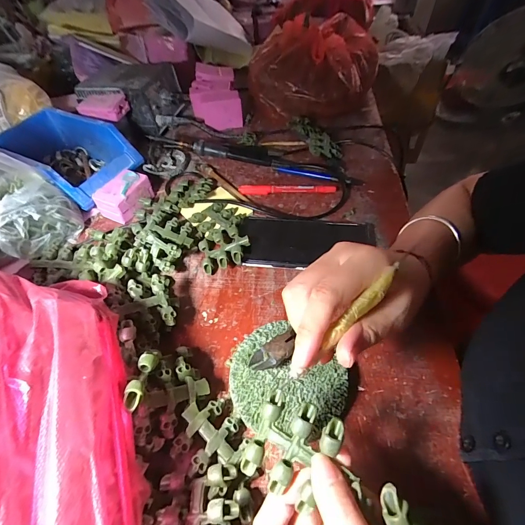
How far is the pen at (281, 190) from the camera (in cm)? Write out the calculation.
Edges: (238, 190), (337, 190)
True size across the view ≈ 14.7 cm
Apparent size = 337 - 238 = 99 px
Focal length ≈ 310 px
Distance = focal length × true size / apparent size = 310 × 14.7 / 99 = 46.0 cm
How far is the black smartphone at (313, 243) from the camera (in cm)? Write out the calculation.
Edges: (240, 234), (376, 240)
True size across the view ≈ 17.0 cm
Apparent size = √((376 - 240)² + (240 - 234)²) = 136 px
Distance = focal length × true size / apparent size = 310 × 17.0 / 136 = 38.8 cm
